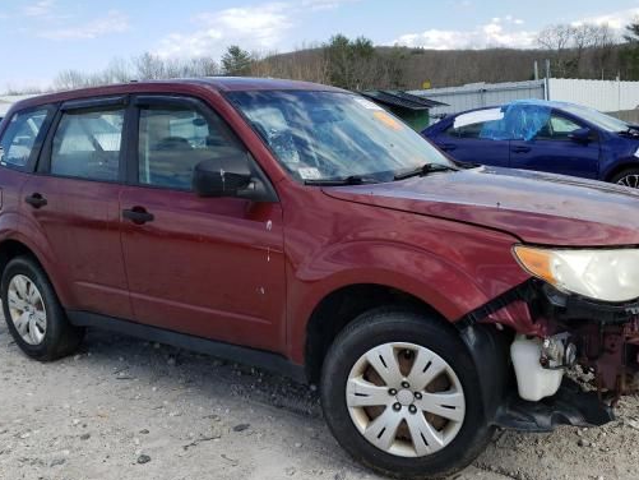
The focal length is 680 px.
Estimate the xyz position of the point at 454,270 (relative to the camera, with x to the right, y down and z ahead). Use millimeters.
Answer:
(539, 120, 2685)

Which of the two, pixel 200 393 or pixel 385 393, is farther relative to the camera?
pixel 200 393

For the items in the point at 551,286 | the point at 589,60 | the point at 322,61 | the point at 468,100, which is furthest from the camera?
the point at 589,60

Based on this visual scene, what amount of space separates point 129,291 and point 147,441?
891mm

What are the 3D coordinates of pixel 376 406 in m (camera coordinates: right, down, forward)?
(0.25, 0.74, 2.96)

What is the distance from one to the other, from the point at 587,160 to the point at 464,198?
624 cm

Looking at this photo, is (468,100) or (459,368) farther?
(468,100)

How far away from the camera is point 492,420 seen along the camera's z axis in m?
2.70

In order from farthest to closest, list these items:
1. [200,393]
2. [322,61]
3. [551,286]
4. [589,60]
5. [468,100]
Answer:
1. [589,60]
2. [322,61]
3. [468,100]
4. [200,393]
5. [551,286]

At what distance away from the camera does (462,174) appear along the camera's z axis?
12.0ft

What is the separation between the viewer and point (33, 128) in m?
4.69

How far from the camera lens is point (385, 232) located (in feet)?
9.41

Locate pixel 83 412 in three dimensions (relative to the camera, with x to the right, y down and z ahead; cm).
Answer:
(-137, 100, 391)

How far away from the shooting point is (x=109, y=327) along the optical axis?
4.22 metres

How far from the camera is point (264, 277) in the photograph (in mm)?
3261

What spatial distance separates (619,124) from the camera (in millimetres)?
8988

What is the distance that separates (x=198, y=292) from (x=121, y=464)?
92 centimetres

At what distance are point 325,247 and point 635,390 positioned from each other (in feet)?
4.75

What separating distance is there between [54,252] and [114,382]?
0.92 metres

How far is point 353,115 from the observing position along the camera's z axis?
154 inches

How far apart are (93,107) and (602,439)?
342 centimetres

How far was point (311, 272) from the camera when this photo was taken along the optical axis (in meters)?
3.06
